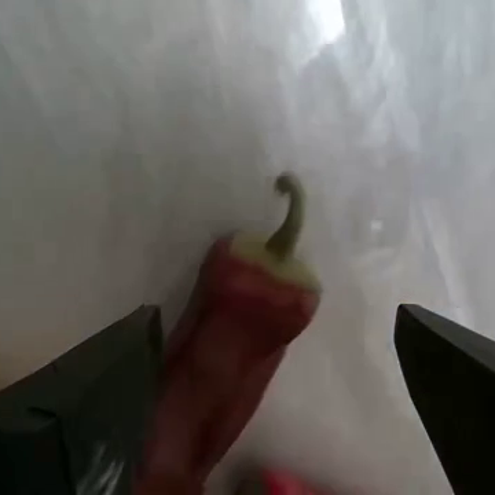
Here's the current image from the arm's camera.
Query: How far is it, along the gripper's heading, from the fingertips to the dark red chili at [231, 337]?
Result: 0.6cm
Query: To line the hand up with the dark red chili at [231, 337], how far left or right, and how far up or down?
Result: 1.3cm to the left / 0.6cm down
